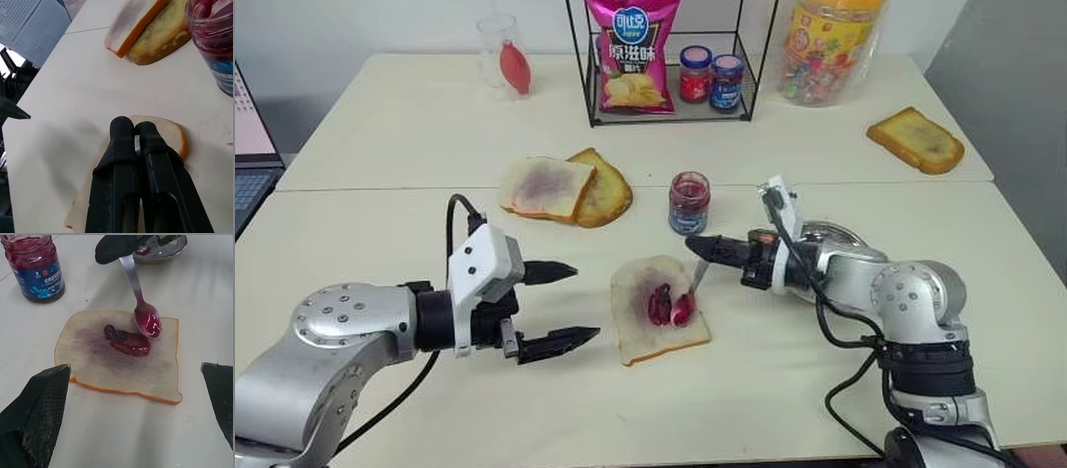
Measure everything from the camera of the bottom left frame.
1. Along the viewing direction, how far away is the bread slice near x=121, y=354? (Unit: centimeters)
20.5 cm
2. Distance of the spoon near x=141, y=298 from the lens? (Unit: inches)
7.7 in
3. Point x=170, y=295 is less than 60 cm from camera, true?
yes
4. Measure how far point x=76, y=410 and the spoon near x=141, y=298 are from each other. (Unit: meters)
0.127 m
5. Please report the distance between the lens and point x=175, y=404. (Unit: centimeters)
18.2 cm
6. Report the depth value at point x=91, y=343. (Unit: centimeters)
21.1 cm
